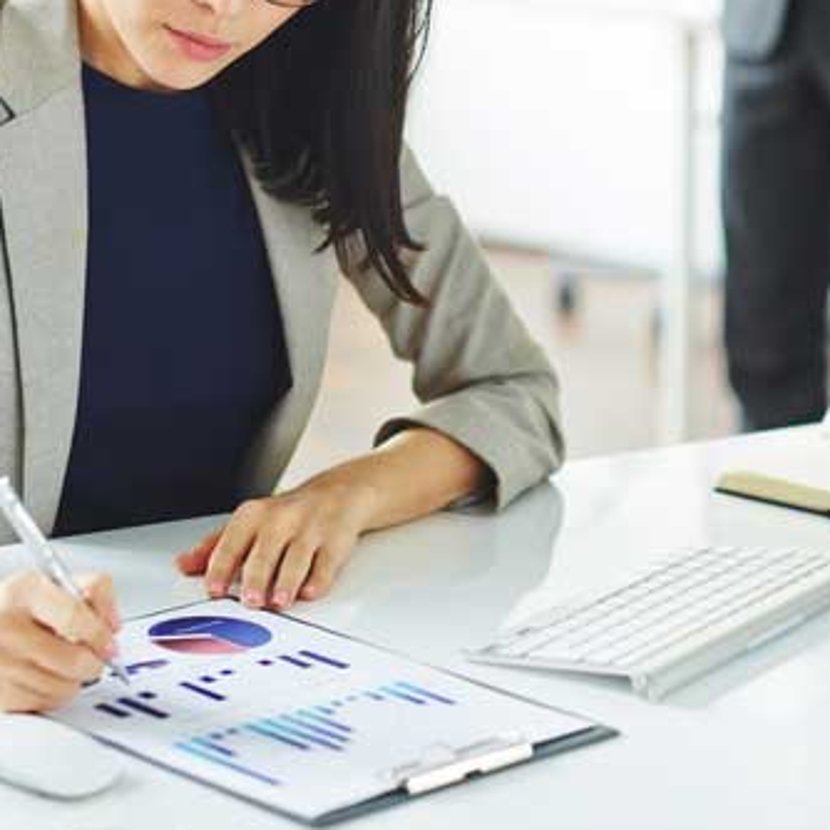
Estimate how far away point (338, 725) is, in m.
1.446
